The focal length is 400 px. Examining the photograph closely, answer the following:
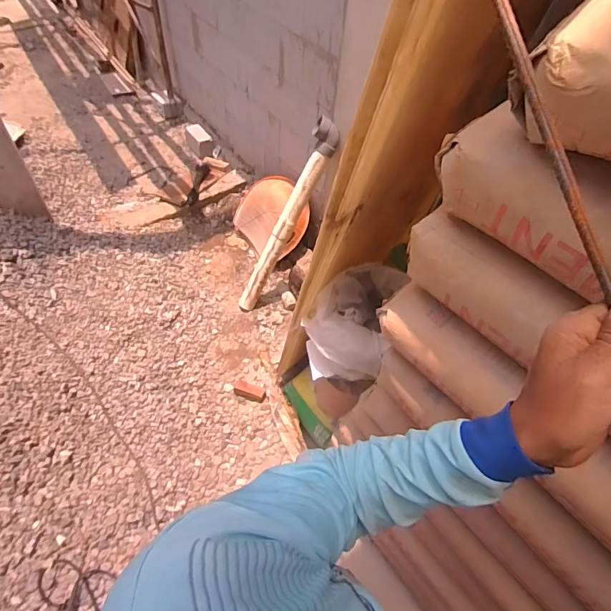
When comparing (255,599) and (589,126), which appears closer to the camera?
(255,599)

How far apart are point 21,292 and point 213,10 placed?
1.739m

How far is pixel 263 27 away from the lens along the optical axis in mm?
1833

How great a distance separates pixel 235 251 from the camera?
89.92 inches

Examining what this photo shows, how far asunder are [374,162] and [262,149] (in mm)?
1805

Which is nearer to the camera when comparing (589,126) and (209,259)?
(589,126)

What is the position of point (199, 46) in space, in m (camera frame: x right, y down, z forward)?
(-0.642, -1.578, 2.460)

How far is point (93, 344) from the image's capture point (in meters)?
1.577

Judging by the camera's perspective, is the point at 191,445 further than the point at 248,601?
Yes

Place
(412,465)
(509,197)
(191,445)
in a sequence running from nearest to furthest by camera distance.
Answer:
(412,465), (509,197), (191,445)

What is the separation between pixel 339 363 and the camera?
1071mm

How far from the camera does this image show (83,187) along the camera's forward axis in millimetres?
2541

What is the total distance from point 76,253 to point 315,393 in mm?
1284

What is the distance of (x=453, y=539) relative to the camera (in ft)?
2.980

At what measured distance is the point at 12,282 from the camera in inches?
62.31

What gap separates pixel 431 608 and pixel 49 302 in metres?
1.716

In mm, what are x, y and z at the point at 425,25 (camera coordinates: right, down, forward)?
(147, -344, 496)

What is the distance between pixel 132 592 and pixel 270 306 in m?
1.811

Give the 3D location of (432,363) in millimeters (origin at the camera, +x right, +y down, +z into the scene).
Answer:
(211, 97, 672)

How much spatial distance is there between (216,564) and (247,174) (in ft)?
8.733

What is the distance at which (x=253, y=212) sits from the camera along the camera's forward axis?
2150mm

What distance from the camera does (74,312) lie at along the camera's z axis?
164.1 cm

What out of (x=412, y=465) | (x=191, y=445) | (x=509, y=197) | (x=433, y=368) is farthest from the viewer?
(x=191, y=445)
